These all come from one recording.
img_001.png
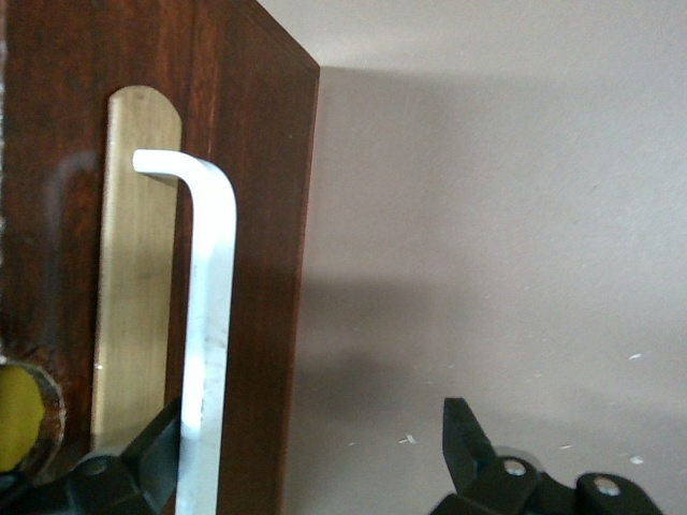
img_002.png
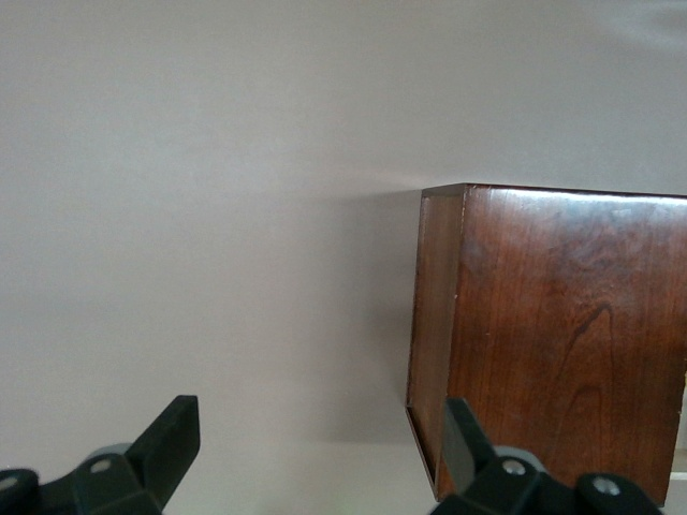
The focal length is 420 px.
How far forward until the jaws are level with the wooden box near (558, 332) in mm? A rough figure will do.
about 264 mm
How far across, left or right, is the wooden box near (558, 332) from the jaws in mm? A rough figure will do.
right: 230 mm
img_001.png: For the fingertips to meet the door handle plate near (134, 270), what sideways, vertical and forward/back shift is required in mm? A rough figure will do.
left: 62 mm / up: 61 mm / back: 17 mm
